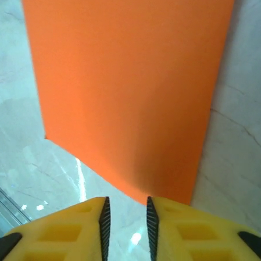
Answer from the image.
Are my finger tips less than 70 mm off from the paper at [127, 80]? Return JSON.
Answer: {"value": true}
